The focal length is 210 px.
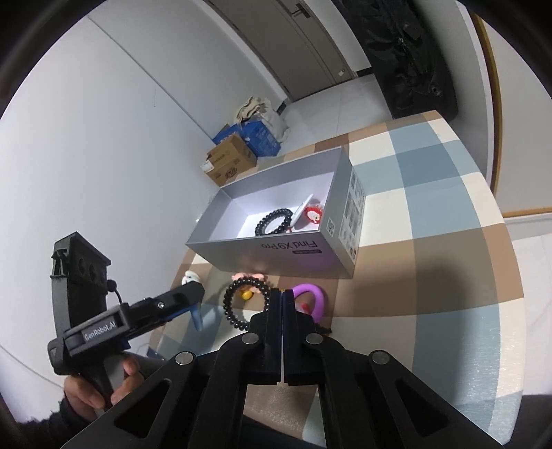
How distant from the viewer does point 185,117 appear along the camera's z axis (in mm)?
1140

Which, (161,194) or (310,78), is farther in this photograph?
(310,78)

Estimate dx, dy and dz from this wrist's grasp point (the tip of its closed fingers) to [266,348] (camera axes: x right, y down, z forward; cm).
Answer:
(-0.7, 0.7, -5.1)

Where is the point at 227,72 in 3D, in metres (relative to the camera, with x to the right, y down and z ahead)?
(-0.508, -1.566, 1.484)

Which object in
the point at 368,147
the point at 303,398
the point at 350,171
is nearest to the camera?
the point at 303,398

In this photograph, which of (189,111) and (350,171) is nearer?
(350,171)

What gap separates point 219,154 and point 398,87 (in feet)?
3.303

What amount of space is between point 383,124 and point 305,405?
357 mm

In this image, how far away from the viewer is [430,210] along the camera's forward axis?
15.2cm

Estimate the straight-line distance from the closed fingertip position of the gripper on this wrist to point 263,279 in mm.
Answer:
87

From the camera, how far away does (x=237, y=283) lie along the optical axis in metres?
0.205

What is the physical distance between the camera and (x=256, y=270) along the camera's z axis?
222mm

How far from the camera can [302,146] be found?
134.6 centimetres

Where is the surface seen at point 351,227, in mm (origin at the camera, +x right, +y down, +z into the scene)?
(56, -10, 166)

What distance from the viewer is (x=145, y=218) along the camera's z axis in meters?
0.929

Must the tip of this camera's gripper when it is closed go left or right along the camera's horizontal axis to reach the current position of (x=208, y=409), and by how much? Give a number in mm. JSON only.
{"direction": "left", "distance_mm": 22}

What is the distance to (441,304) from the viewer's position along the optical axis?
109 mm

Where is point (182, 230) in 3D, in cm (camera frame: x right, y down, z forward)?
(-56.3, -5.4, 110.7)

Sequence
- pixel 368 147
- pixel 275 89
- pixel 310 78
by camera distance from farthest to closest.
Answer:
1. pixel 275 89
2. pixel 310 78
3. pixel 368 147

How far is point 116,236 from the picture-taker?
787mm

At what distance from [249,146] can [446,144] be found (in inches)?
50.50

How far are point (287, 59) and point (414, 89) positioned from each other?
2.266 metres

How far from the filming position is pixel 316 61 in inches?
67.02

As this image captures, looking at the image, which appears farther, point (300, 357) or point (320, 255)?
point (320, 255)

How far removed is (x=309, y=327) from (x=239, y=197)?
230 millimetres

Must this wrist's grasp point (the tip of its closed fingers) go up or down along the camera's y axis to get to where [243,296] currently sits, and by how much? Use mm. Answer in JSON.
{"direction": "down", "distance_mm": 21}

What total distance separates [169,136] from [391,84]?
120.6cm
